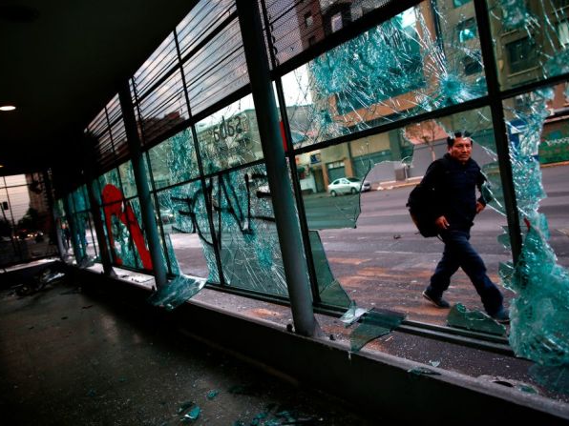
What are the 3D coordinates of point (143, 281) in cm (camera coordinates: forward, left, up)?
(663, 257, -125)

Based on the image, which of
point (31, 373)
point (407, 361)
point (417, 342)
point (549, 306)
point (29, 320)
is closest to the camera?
point (549, 306)

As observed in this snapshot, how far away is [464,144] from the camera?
2.56m

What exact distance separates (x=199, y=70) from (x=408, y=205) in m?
2.47

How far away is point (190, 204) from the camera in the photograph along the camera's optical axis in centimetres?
446

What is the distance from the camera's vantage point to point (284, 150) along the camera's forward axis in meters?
2.82

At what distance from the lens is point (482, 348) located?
2.02 meters

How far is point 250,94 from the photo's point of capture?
313 cm

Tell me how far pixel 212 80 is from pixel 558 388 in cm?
345

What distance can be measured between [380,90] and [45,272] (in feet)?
40.1

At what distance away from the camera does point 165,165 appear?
483 cm

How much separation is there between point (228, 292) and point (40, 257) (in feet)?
45.0

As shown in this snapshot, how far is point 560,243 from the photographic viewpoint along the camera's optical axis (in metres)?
5.93

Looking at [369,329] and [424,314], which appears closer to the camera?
[369,329]

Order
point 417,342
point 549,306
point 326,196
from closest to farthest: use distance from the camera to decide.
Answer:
point 549,306, point 326,196, point 417,342

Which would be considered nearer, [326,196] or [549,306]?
[549,306]

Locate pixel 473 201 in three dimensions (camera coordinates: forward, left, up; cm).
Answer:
(287, -148, 9)

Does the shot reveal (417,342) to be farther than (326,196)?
Yes

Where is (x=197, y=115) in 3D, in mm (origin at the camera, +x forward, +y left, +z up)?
(3842, 922, 1028)

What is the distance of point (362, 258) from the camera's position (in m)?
7.48

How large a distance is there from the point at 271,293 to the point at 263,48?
217cm

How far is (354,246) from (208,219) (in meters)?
5.36

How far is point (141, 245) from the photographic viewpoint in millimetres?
6176
